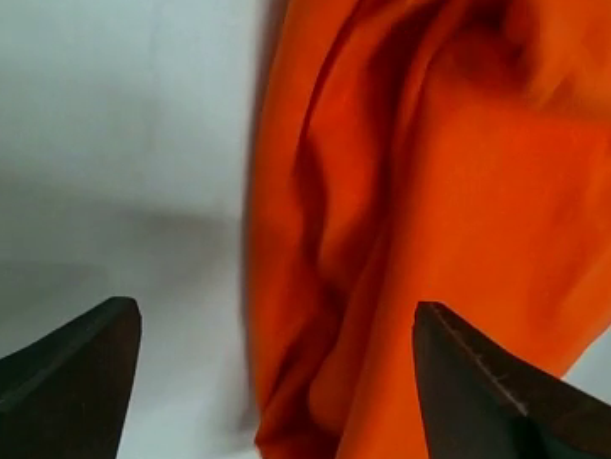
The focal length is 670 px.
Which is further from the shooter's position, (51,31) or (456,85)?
(456,85)

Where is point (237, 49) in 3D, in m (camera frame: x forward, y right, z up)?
(0.154, -0.016, 0.041)

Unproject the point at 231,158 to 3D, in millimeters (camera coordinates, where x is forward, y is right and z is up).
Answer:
(170, -19, 18)

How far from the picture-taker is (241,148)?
0.170 metres

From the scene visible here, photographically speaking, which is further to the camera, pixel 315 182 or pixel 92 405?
pixel 315 182

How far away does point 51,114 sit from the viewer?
0.135 m

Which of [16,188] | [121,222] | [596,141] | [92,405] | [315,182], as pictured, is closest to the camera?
[92,405]

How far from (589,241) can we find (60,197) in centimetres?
17.3

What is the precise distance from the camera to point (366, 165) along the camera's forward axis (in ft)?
0.591

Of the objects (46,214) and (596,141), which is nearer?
(46,214)

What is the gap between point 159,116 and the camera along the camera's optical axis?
151mm

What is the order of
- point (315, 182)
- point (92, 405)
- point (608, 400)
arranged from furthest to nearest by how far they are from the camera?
point (608, 400)
point (315, 182)
point (92, 405)

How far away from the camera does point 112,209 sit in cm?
15.5

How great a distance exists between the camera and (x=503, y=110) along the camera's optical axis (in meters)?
0.177

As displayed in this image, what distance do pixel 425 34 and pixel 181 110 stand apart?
2.49 inches

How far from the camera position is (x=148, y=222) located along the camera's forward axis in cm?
16.4

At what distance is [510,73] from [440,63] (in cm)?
1.8

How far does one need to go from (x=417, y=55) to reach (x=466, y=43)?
13mm

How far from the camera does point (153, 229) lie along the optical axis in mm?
166

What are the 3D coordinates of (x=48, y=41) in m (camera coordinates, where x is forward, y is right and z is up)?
(0.127, -0.050, 0.036)

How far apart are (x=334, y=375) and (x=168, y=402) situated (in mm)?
52

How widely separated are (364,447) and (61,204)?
0.369 feet

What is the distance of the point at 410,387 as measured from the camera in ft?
0.638
